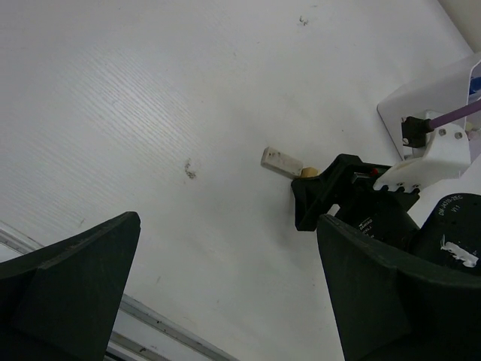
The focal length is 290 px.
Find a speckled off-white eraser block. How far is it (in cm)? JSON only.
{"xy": [278, 162], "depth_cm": 35.8}
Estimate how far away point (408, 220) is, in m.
0.247
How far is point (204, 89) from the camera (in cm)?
33.8
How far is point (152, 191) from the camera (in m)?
0.306
